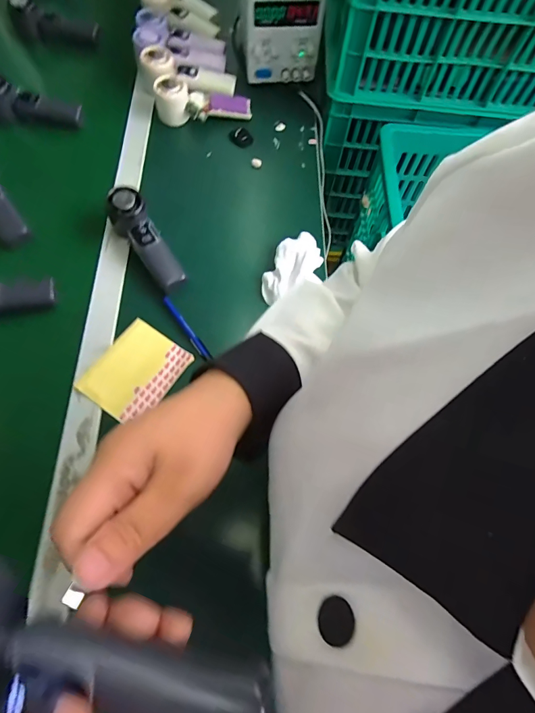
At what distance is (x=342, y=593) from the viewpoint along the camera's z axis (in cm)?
17.4

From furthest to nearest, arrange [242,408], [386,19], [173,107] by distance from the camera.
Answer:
[173,107] > [386,19] > [242,408]

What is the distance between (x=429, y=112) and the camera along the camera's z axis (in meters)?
0.65

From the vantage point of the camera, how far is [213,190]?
2.166 feet

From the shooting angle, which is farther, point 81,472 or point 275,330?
point 81,472

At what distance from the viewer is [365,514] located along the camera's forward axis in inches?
6.60

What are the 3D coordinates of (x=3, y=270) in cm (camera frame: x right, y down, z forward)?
(-37.8, -12.3, 54.0)

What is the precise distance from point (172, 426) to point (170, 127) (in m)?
0.66

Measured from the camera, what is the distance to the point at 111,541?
0.530 feet

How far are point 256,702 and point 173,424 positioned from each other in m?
0.12

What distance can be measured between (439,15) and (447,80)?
0.12 meters

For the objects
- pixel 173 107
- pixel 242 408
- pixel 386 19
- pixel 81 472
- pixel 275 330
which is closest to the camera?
pixel 242 408

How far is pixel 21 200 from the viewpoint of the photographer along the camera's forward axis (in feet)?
1.88

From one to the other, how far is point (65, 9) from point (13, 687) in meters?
1.15

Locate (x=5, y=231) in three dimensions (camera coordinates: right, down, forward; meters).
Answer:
(-0.380, -0.182, 0.548)

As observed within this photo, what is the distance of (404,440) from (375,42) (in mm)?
681

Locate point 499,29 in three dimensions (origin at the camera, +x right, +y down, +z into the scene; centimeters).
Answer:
(33.5, -47.3, 54.5)

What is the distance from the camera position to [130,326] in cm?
51.8

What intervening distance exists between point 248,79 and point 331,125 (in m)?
0.18

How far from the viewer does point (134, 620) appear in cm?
16.1

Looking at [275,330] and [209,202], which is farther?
[209,202]

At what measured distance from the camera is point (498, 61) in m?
0.58

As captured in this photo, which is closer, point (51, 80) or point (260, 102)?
point (260, 102)
